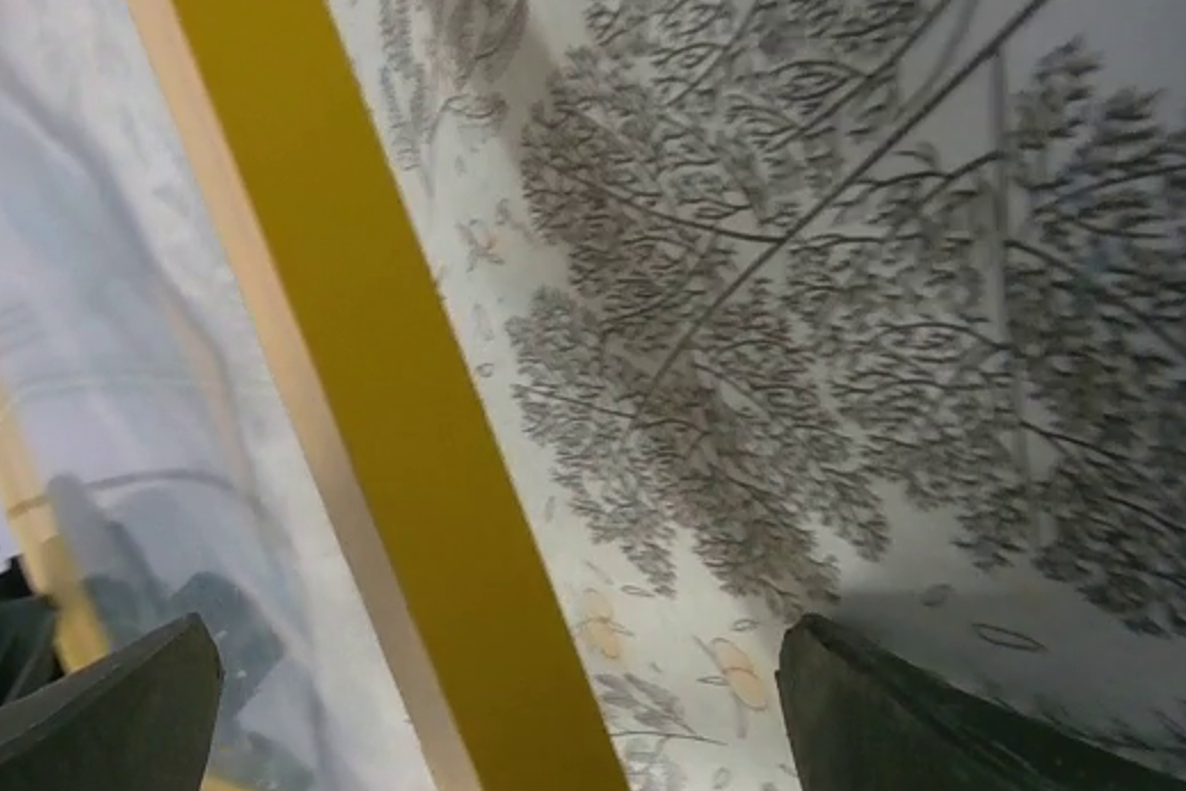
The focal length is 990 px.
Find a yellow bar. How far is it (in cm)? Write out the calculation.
Position in the image: (227, 5)
Edges: (335, 525), (501, 460)
Apparent size = √((501 - 335)² + (525 - 460)²) = 178 px
True size ≈ 2.2 cm
Distance = focal length × true size / apparent size = 990 × 2.2 / 178 = 12.2 cm
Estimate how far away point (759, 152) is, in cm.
11.1
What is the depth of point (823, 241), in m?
0.110
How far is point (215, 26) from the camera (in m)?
0.117
